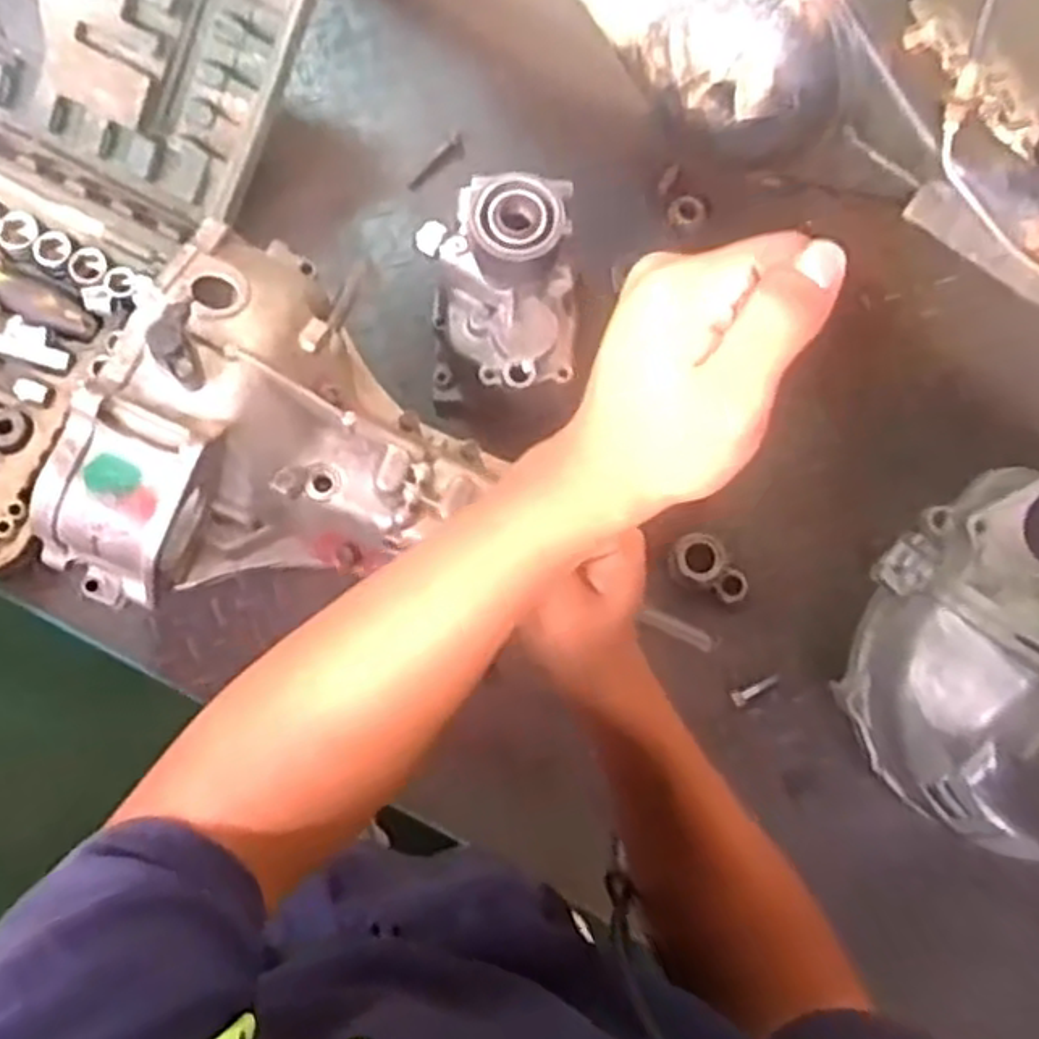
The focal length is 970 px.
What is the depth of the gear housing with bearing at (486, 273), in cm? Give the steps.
Endpoints: (506, 171), (506, 390)
Real size ≈ 18.6 cm
Size in pixels = 390 − 171 = 219 px
Depth = focal length × real size / size in pixels = 970 × 18.6 / 219 = 82.4 cm
